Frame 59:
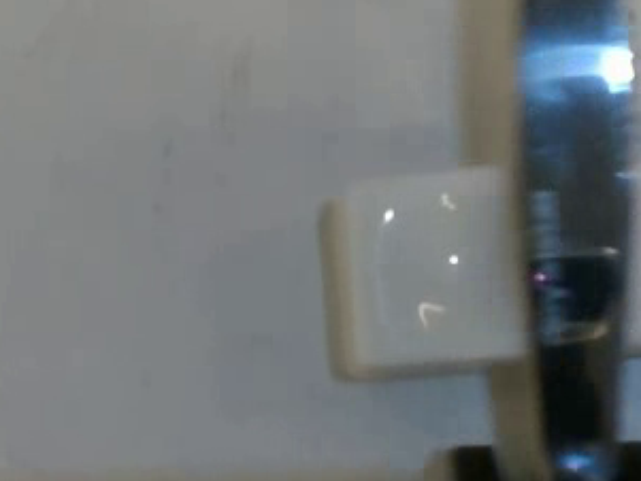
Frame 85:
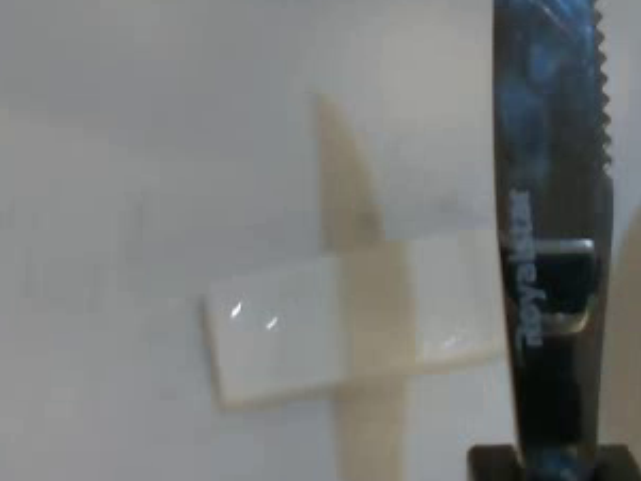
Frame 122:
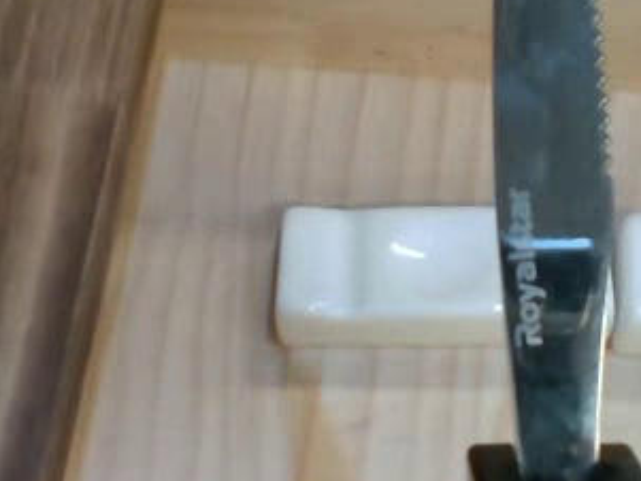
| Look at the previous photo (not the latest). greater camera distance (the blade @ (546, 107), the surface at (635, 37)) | the surface at (635, 37) |
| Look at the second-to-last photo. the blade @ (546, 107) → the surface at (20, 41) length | 9 inches |
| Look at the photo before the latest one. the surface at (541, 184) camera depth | 6 inches |
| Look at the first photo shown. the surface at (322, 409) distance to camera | 8 inches |
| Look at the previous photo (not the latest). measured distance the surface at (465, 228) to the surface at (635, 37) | 3 inches |
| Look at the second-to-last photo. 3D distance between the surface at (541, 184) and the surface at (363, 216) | 7 inches |
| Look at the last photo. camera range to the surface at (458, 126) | 18 inches |
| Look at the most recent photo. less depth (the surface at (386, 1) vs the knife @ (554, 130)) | the knife @ (554, 130) |
